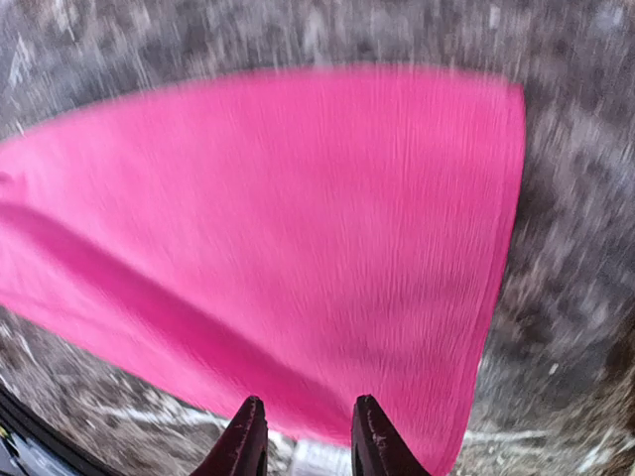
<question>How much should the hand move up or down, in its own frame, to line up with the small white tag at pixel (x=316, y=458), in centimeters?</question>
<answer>6.4cm down</answer>
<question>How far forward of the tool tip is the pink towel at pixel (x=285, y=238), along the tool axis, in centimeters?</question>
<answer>5.5cm</answer>
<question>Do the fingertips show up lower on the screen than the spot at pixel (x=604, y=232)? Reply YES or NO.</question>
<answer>YES</answer>
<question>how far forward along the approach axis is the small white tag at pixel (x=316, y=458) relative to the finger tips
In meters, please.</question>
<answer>0.017m</answer>
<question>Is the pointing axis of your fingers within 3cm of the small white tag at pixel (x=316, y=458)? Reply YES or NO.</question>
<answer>NO</answer>
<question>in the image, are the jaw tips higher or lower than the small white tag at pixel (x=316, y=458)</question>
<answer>higher</answer>
